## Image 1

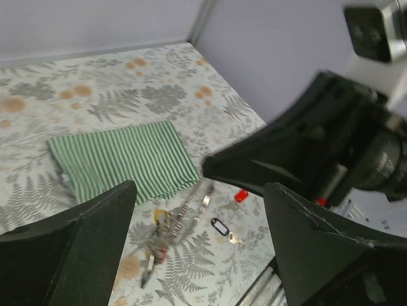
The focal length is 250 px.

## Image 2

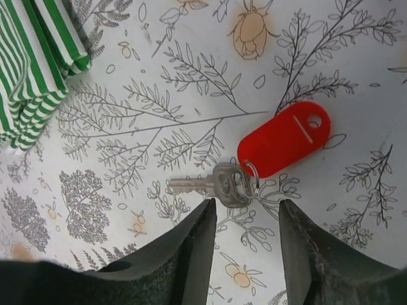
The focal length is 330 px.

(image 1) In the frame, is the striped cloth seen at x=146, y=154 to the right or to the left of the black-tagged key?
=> left
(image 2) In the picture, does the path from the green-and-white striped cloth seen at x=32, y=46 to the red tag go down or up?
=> down
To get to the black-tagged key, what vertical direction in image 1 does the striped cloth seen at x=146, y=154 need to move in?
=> down
